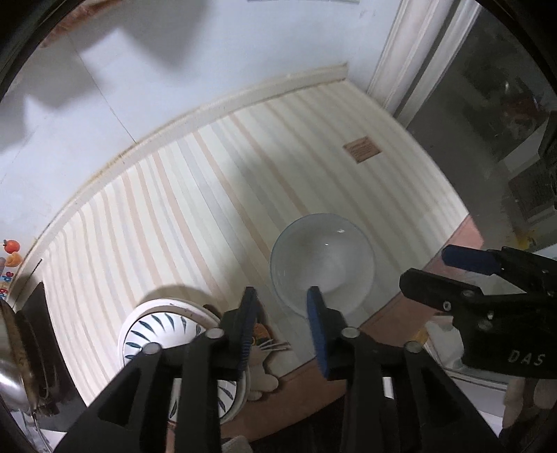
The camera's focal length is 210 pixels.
### Where in the image do you see the striped tablecloth, and how far from the camera (in mm)? It may not be in the frame, in which case answer 'none'.
x=195, y=209, 318 mm

### Which is further off, the surface at x=360, y=349 or the surface at x=406, y=187?
The surface at x=406, y=187.

### Do you see a brown label anywhere?
Yes.

